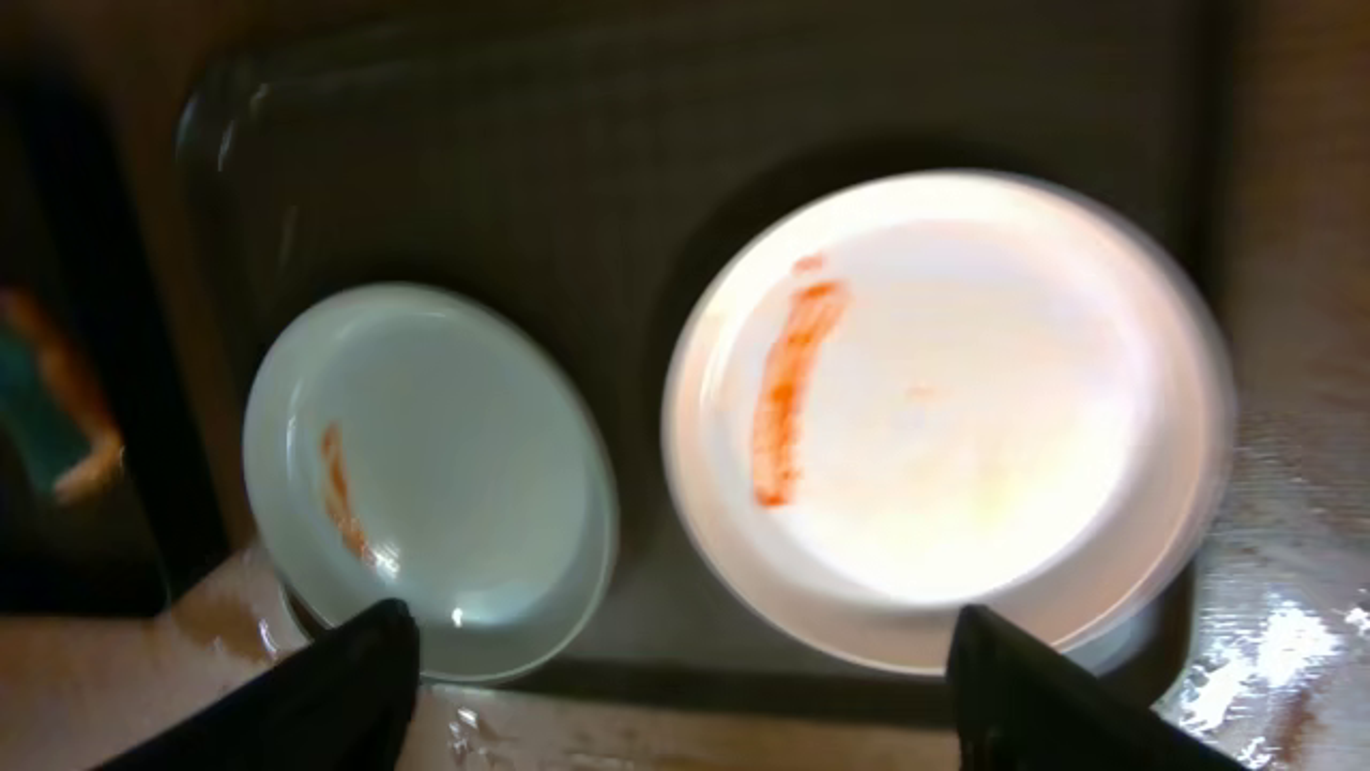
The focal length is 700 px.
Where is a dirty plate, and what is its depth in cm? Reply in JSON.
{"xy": [949, 407], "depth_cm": 26.7}
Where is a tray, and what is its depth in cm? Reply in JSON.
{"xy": [536, 157], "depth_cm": 28.8}
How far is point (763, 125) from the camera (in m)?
0.263
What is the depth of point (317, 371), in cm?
33.8
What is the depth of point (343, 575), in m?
0.361
